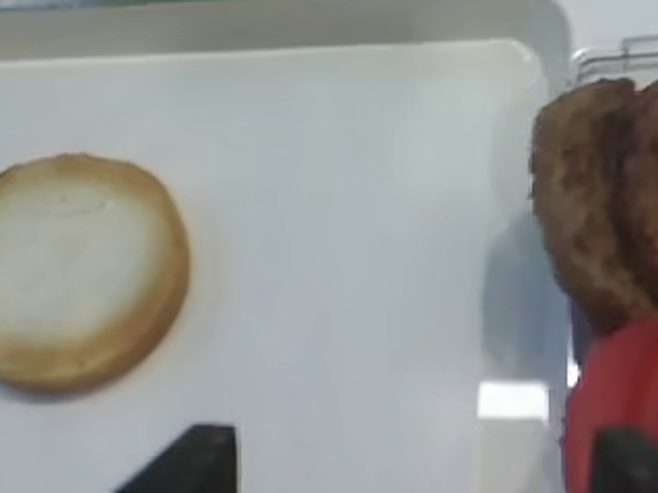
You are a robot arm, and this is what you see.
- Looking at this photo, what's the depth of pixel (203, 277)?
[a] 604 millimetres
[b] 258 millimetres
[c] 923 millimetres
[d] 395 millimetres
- d
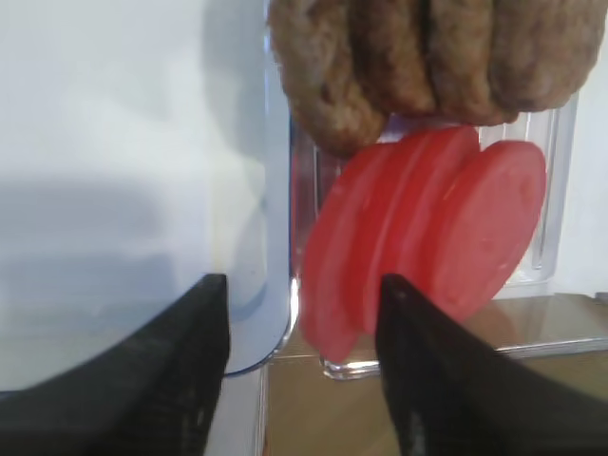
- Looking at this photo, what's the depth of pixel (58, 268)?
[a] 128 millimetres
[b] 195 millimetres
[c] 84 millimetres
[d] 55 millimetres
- b
